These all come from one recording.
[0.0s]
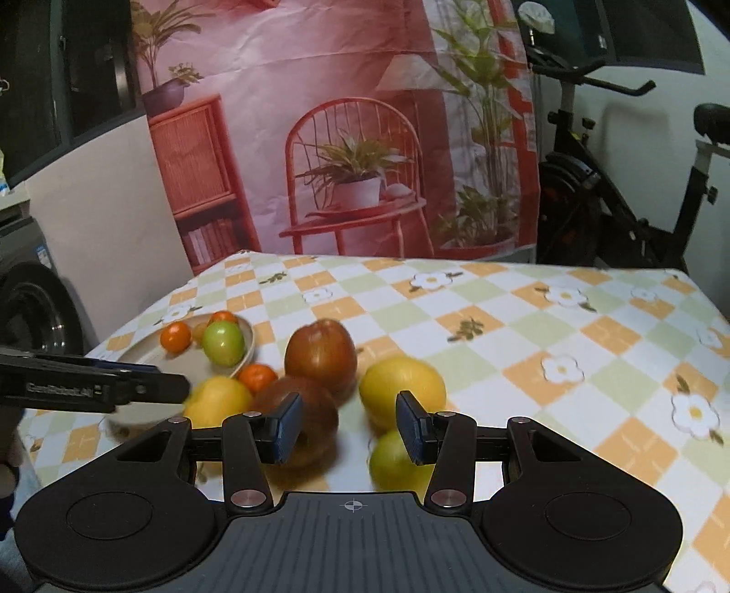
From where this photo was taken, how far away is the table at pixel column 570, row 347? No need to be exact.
27 cm from the camera.
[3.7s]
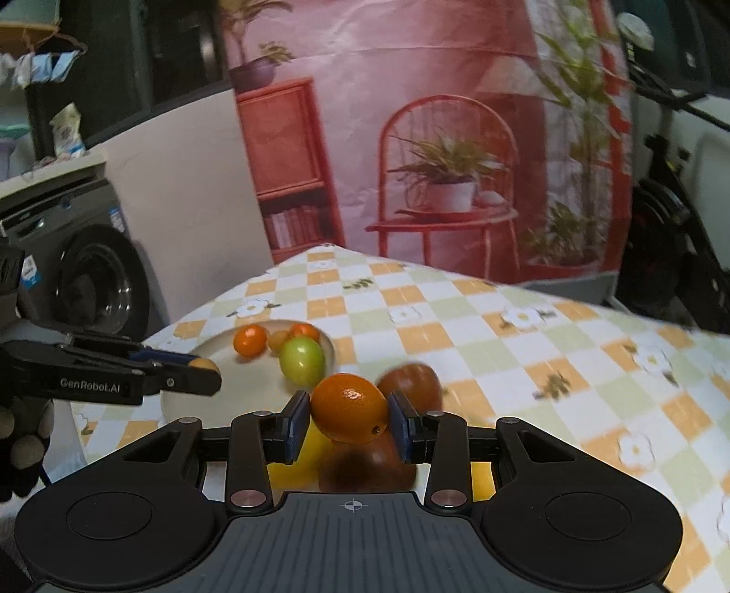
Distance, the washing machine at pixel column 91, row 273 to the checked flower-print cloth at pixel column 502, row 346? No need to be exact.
Around 135 cm.
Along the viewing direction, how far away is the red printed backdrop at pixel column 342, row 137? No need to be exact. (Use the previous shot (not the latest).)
It's roughly 86 cm from the lens.
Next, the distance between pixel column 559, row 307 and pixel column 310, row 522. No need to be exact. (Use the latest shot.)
45 cm
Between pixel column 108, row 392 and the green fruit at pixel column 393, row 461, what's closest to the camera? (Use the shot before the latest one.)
Pretty sure it's pixel column 108, row 392.
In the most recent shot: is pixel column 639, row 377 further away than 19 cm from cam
Yes
